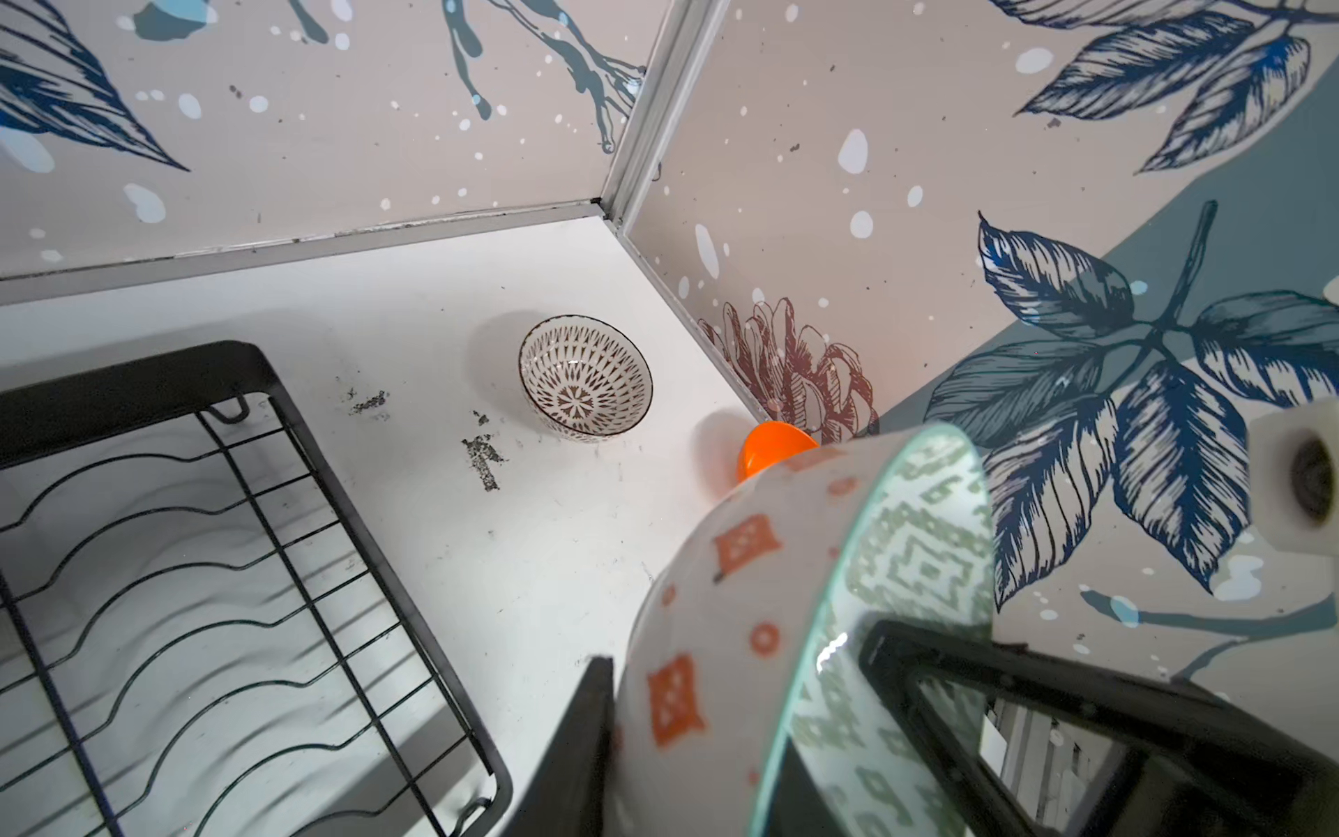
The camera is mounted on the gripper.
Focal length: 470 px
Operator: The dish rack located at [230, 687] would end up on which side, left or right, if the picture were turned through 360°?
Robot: left
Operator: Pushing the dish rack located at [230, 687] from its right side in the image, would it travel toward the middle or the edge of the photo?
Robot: the edge
